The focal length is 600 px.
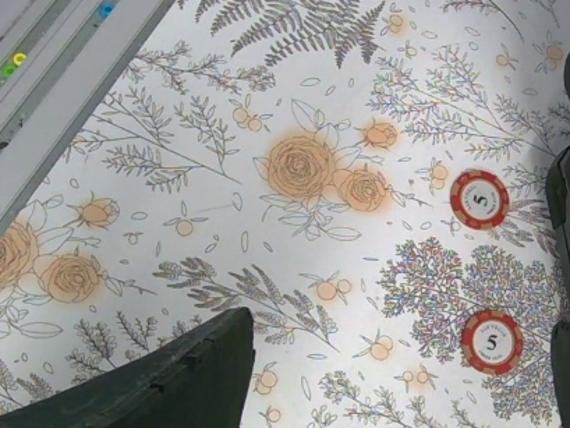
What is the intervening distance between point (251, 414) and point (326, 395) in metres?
0.04

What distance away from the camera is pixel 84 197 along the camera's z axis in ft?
1.20

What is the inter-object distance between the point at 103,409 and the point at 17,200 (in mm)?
318

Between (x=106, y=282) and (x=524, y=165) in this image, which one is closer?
(x=106, y=282)

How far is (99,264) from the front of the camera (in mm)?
357

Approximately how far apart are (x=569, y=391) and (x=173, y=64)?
326mm

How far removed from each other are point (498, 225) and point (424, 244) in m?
0.05

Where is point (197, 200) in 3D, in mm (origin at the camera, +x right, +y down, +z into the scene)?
(-49, -8, 368)

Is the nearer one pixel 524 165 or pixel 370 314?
pixel 370 314

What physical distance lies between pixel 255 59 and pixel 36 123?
135 mm

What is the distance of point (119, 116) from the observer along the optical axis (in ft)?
1.25

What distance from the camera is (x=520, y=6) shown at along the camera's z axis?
1.360ft

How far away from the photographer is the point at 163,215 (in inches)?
14.39

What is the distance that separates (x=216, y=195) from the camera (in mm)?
370

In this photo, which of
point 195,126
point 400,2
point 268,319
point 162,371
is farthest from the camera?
point 400,2

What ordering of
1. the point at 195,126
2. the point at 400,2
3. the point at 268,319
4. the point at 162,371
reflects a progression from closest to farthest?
the point at 162,371 < the point at 268,319 < the point at 195,126 < the point at 400,2

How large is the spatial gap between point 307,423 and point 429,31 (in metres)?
0.27

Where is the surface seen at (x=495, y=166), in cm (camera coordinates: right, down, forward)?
(14.0, -3.2, 38.2)

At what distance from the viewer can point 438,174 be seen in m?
0.38

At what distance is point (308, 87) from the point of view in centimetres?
39.0

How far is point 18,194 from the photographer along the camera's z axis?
1.248ft

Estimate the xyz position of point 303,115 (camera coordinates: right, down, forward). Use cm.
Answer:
(1.3, -6.2, 38.5)

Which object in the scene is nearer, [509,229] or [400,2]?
[509,229]
